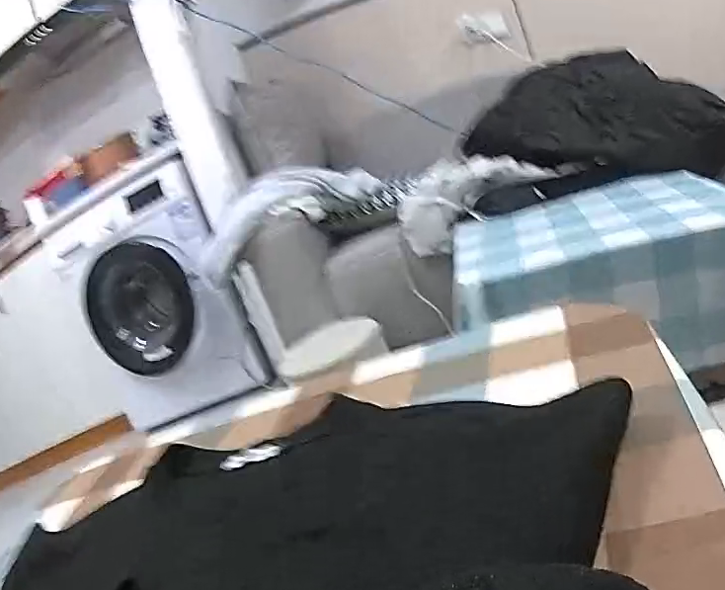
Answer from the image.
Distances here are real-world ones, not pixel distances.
(1) Based on this photo, what's the distance between point (514, 391) and point (432, 65)?
Solution: ~241.0cm
(2) Based on this photo, what's the distance between point (624, 432) and point (524, 327)?
Solution: ~23.8cm
(3) Based on this photo, what's the distance between point (716, 270) and point (145, 165)?
Solution: ~196.2cm
(4) Point (716, 270) closer than 220cm to the lens? Answer yes or no.
Solution: yes
(5) Depth to point (432, 65), please.
Solution: ~257.6cm
(6) I'm trying to tell which is farther from the camera, point (524, 327) or point (67, 447).
Solution: point (67, 447)
